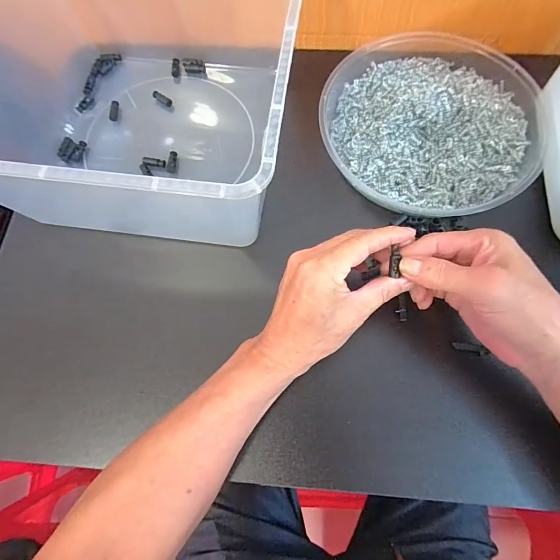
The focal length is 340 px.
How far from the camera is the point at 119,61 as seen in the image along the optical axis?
17.42 inches

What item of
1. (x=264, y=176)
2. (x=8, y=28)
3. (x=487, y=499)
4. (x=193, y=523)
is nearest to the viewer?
(x=264, y=176)

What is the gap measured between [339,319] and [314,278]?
0.132ft

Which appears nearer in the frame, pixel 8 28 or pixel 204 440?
pixel 204 440

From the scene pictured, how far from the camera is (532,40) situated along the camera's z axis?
1.346ft

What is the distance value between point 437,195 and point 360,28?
24.0 cm

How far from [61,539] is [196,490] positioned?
93 mm

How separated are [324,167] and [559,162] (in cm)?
23.1

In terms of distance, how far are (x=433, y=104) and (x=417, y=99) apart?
0.057 ft

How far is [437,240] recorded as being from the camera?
0.271 m

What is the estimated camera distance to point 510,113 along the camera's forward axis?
36.2cm

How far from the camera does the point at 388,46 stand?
402mm

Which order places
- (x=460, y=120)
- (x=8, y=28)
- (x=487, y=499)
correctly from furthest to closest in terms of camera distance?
(x=8, y=28)
(x=460, y=120)
(x=487, y=499)

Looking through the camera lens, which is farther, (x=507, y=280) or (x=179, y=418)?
(x=179, y=418)

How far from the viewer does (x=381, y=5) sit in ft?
1.298

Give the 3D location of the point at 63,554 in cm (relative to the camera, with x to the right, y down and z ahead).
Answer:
(-14.4, 18.3, 22.8)

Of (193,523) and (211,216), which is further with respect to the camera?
(211,216)

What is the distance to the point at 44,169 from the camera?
22.3 centimetres

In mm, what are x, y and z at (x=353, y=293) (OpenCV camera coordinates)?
(56, 10, 260)

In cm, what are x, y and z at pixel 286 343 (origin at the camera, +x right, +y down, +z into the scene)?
(0.5, 4.9, 26.2)

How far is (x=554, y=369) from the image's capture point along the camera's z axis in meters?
0.237

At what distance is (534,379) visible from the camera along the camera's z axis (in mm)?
256

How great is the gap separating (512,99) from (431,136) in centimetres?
12.0
